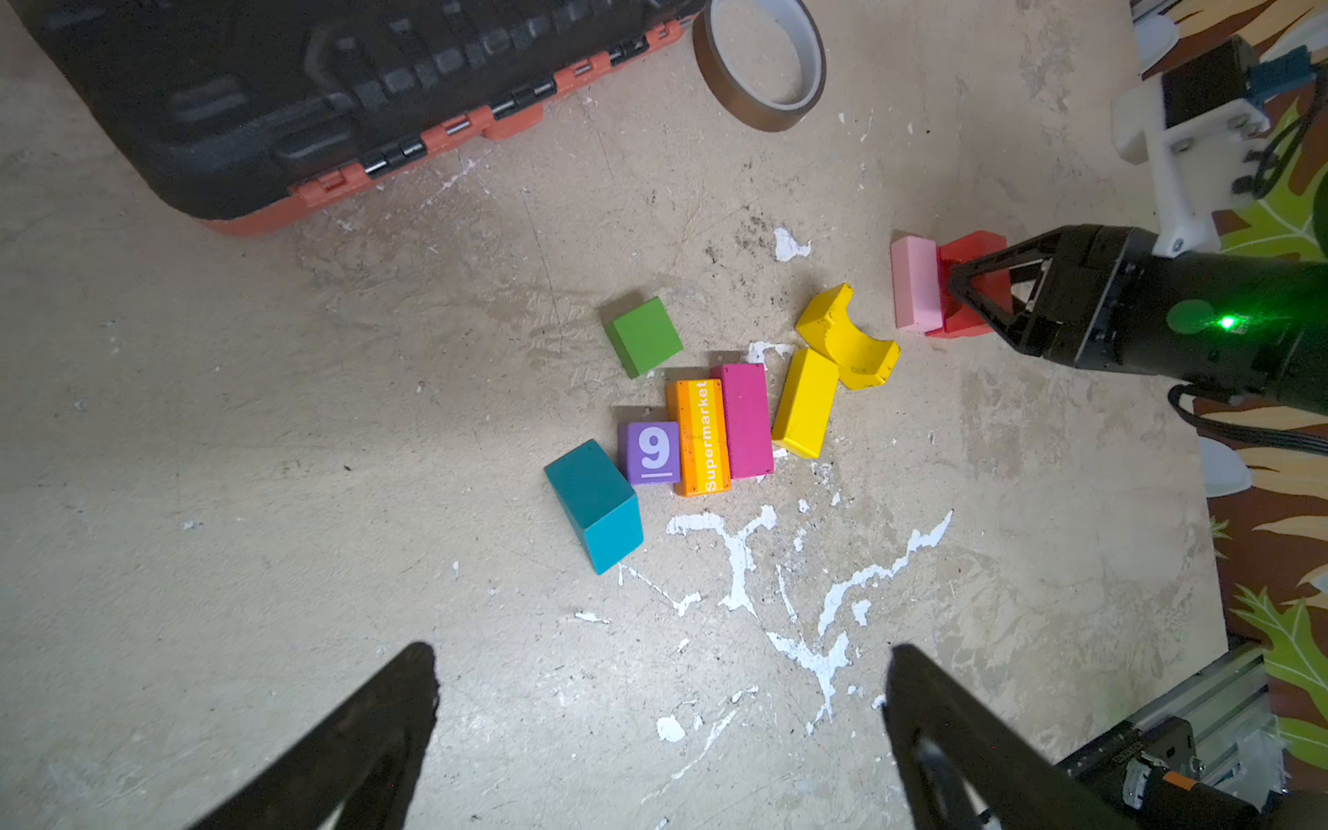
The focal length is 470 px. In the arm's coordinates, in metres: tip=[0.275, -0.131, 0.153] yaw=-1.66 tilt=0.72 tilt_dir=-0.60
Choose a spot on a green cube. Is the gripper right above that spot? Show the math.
Green cube: pixel (643, 335)
Going straight down, the gripper lands at: (538, 566)
Offset right in the image: about 0.047 m
Offset up in the image: about 0.108 m
Image right, in the arm's axes = (cos(yaw), sin(yaw)) = (cos(-1.66), sin(-1.66)) = (-0.089, -0.996)
Image up, in the arm's axes = (-sin(yaw), cos(yaw)) = (0.996, -0.089)
Move = offset right * image right + offset up * image up = 0.047 * (-0.089, -0.996) + 0.108 * (0.996, -0.089) = (0.103, -0.056) m
Target = tip + move = (0.275, -0.131) + (0.103, -0.056) = (0.378, -0.187) m
Length of the move = sqrt(0.103^2 + (-0.056)^2) = 0.117 m
Lined up (within 0.02 m)? 0.117 >= 0.02, so no
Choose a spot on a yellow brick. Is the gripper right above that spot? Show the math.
Yellow brick: pixel (694, 395)
Going straight down, the gripper lands at: (538, 566)
Offset right in the image: about 0.076 m
Offset up in the image: about 0.080 m
Image right, in the arm's axes = (cos(yaw), sin(yaw)) = (cos(-1.66), sin(-1.66)) = (-0.089, -0.996)
Image up, in the arm's axes = (-sin(yaw), cos(yaw)) = (0.996, -0.089)
Move = offset right * image right + offset up * image up = 0.076 * (-0.089, -0.996) + 0.080 * (0.996, -0.089) = (0.073, -0.083) m
Target = tip + move = (0.275, -0.131) + (0.073, -0.083) = (0.348, -0.214) m
Length of the move = sqrt(0.073^2 + (-0.083)^2) = 0.111 m
Lined up (within 0.02 m)? 0.111 >= 0.02, so no
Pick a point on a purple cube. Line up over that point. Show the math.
Purple cube: pixel (647, 442)
Going straight down, the gripper lands at: (538, 566)
Offset right in the image: about 0.050 m
Offset up in the image: about 0.057 m
Image right, in the arm's axes = (cos(yaw), sin(yaw)) = (cos(-1.66), sin(-1.66)) = (-0.089, -0.996)
Image up, in the arm's axes = (-sin(yaw), cos(yaw)) = (0.996, -0.089)
Move = offset right * image right + offset up * image up = 0.050 * (-0.089, -0.996) + 0.057 * (0.996, -0.089) = (0.052, -0.055) m
Target = tip + move = (0.275, -0.131) + (0.052, -0.055) = (0.327, -0.186) m
Length of the move = sqrt(0.052^2 + (-0.055)^2) = 0.076 m
Lined up before the move (within 0.02 m)? 0.076 >= 0.02, so no
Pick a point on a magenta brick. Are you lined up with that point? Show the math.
Magenta brick: pixel (740, 375)
Going straight down, the gripper lands at: (538, 566)
Offset right in the image: about 0.106 m
Offset up in the image: about 0.093 m
Image right, in the arm's axes = (cos(yaw), sin(yaw)) = (cos(-1.66), sin(-1.66)) = (-0.089, -0.996)
Image up, in the arm's axes = (-sin(yaw), cos(yaw)) = (0.996, -0.089)
Move = offset right * image right + offset up * image up = 0.106 * (-0.089, -0.996) + 0.093 * (0.996, -0.089) = (0.083, -0.114) m
Target = tip + move = (0.275, -0.131) + (0.083, -0.114) = (0.358, -0.245) m
Length of the move = sqrt(0.083^2 + (-0.114)^2) = 0.141 m
Lined up (within 0.02 m)? 0.141 >= 0.02, so no
